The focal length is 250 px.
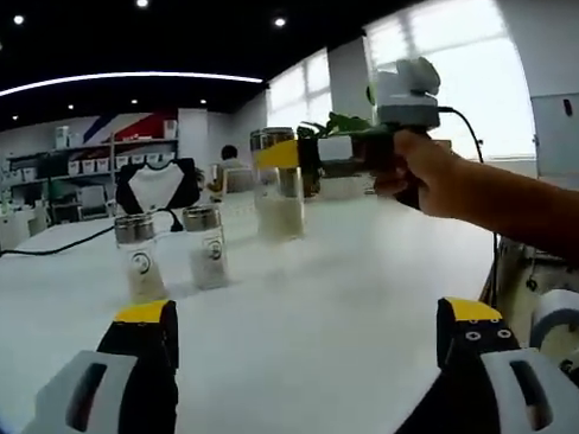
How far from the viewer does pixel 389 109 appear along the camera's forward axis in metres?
0.19

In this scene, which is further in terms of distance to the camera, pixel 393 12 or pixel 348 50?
pixel 348 50

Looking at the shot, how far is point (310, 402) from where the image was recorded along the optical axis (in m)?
0.10

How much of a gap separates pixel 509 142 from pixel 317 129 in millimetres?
1802

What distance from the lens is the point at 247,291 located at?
0.25 m

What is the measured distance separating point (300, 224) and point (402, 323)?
145mm

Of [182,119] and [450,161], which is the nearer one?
[450,161]

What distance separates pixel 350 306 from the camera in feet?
0.67

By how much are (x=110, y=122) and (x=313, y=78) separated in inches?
162.12

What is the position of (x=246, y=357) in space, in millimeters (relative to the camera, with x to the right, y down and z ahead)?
(-31, 95, 148)

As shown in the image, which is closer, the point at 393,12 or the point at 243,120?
the point at 393,12

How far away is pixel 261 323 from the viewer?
19.2 cm

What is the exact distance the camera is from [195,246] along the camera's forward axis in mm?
254

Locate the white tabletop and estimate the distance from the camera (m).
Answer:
[313,314], 0.198 m

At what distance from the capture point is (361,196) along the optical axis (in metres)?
0.95

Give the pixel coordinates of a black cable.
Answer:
(51,251)

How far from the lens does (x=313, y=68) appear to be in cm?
318.3

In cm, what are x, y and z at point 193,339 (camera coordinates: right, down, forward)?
(-7.4, 9.5, 16.6)

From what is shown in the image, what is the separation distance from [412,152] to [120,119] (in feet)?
18.36
